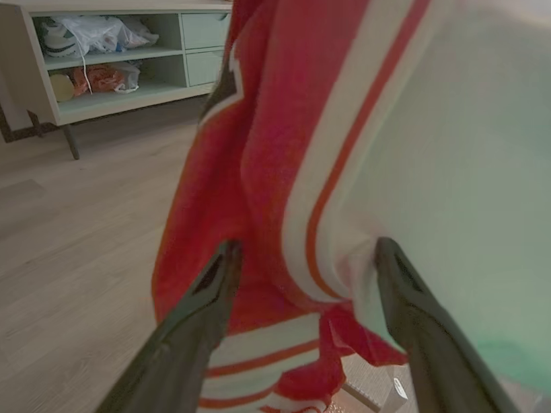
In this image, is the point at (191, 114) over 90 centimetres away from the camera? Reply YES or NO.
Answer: YES
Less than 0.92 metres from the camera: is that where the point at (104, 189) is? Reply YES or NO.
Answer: NO
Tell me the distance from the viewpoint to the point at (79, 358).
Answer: 65.5 centimetres.
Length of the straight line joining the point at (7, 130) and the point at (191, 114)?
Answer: Approximately 81.5 centimetres.
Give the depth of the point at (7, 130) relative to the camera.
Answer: It's roughly 146.9 centimetres from the lens.
